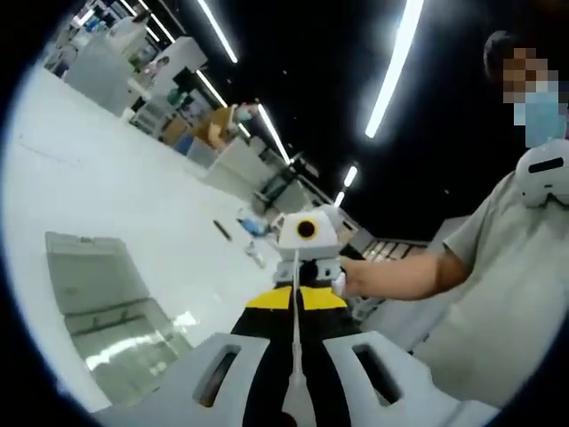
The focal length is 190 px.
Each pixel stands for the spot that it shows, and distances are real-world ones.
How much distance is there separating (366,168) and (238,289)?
14.394ft

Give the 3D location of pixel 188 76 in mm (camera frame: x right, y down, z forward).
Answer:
(-2141, -2670, 2725)

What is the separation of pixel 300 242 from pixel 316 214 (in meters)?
0.042

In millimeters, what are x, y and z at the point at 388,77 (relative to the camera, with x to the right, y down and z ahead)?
(1040, -1391, 1490)

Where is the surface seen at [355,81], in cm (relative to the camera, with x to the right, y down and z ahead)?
(101.1, -202.6, 244.7)

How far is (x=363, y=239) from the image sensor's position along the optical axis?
6.260m

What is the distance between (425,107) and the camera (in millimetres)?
1886

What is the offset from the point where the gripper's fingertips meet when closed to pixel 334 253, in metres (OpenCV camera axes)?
(0.057, 0.010, 0.112)

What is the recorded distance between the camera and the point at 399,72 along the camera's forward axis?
133.3cm

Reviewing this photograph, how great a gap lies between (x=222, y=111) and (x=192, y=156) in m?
0.507

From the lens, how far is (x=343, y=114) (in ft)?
10.907

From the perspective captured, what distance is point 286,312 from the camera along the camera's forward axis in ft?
0.255

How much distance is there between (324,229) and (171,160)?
104.7 cm

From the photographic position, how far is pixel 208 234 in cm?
62.8

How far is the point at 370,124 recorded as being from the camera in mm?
2341

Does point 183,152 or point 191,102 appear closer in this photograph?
point 183,152

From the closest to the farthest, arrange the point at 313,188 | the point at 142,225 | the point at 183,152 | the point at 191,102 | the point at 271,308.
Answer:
the point at 271,308 → the point at 142,225 → the point at 183,152 → the point at 191,102 → the point at 313,188

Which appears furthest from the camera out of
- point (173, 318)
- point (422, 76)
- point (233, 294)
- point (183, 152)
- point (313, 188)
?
point (313, 188)

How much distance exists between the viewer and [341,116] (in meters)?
3.400

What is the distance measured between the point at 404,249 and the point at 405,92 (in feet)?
12.903

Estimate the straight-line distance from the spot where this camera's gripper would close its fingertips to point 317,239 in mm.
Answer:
119

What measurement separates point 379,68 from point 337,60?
0.717 meters

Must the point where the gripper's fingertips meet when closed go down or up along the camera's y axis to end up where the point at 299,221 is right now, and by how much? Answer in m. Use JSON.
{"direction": "up", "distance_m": 0.032}

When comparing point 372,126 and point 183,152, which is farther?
point 372,126

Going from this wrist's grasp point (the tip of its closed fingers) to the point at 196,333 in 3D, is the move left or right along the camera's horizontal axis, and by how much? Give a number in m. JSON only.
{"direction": "left", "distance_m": 0.170}

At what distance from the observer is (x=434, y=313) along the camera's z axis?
1484 mm

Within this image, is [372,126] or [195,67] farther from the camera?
[195,67]
